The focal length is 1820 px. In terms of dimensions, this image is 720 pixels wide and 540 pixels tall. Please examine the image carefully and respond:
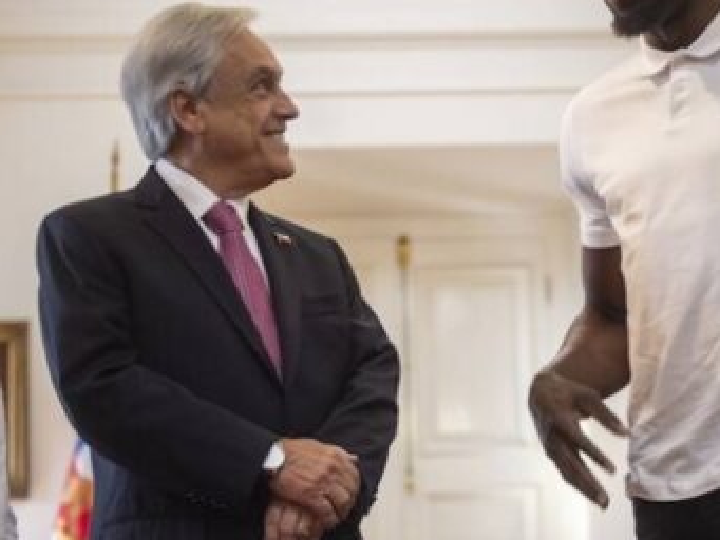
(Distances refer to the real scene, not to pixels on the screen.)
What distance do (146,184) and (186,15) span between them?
27 centimetres

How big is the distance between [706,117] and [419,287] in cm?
496

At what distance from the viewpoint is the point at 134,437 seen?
7.47ft

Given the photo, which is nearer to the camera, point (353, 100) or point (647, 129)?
point (647, 129)

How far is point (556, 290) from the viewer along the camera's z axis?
713cm

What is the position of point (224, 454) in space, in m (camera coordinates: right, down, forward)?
(-0.16, 0.23, 2.25)

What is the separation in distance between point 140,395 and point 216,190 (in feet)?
1.23

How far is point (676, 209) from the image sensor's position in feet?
7.47

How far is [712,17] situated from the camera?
2.35 meters

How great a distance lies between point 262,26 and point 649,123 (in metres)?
4.03

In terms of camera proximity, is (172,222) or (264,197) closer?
(172,222)

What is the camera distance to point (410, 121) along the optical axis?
625 centimetres

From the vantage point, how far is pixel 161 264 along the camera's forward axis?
7.93ft

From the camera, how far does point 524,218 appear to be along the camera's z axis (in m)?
7.23

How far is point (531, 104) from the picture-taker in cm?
624

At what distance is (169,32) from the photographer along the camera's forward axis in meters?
2.59

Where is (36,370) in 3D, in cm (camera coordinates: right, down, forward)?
(-107, 33, 619)

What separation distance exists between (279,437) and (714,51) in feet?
2.46

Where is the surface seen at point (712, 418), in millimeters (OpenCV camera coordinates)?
(428, 182, 2190)

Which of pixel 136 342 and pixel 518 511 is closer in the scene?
pixel 136 342

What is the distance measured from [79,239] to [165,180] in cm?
18
